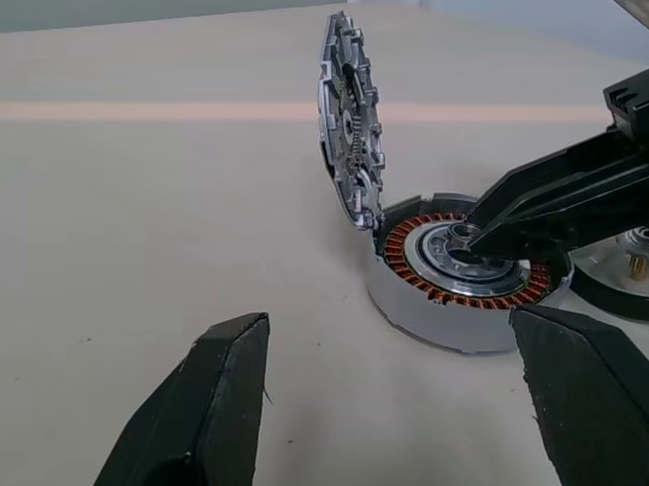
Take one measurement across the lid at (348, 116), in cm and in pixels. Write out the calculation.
Physical span ≈ 6.5 cm
Opposite edges: (338, 14), (360, 229)
Span in the image = sqrt((360 - 338)^2 + (229 - 14)^2) = 216 px
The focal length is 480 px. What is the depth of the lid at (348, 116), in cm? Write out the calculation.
Distance = focal length * physical span / span in the image = 480 * 6.5 / 216 = 14.4 cm
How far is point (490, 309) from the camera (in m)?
0.159
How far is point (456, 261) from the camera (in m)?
0.175
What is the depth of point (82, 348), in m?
0.164
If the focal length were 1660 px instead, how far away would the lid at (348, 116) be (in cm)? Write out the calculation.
Distance = focal length * physical span / span in the image = 1660 * 6.5 / 216 = 50.0 cm
